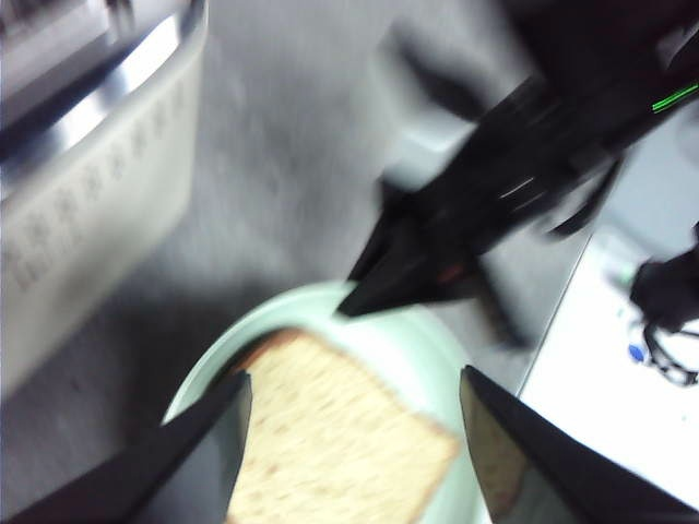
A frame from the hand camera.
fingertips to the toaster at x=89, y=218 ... left: 12 cm; up: 1 cm; forward: 10 cm
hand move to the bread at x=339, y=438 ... left: 1 cm; down: 9 cm; forward: 9 cm
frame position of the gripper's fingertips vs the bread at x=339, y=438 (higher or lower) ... higher
